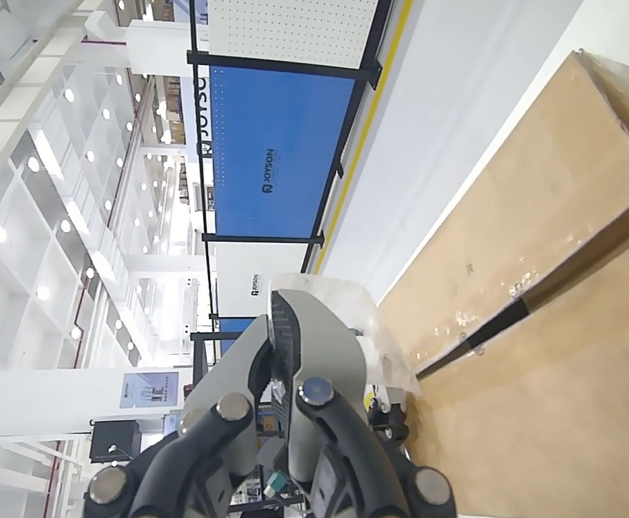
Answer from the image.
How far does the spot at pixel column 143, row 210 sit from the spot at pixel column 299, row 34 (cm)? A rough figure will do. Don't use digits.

five hundred nineteen centimetres

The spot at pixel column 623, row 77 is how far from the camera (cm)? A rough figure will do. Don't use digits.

twenty centimetres

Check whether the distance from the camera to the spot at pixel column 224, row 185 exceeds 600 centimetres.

nope

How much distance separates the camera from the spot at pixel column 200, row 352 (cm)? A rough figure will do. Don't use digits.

eighty-nine centimetres

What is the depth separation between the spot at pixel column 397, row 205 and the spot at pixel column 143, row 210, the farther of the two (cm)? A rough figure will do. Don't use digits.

four hundred sixteen centimetres

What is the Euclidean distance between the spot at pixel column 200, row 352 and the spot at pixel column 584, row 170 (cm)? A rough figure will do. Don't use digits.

ninety centimetres

